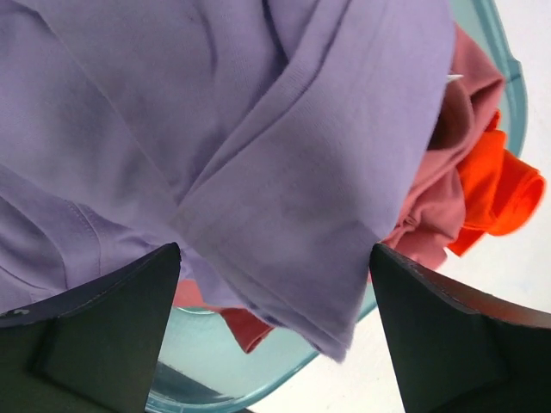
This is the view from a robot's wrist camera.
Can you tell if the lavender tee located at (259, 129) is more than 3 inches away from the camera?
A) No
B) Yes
B)

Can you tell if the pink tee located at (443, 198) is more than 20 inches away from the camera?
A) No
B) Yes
A)

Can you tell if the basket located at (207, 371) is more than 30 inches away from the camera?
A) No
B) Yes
A)

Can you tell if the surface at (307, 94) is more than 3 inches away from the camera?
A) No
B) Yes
B)

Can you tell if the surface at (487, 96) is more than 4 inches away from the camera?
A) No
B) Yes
B)

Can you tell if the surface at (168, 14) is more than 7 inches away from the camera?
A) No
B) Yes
A)

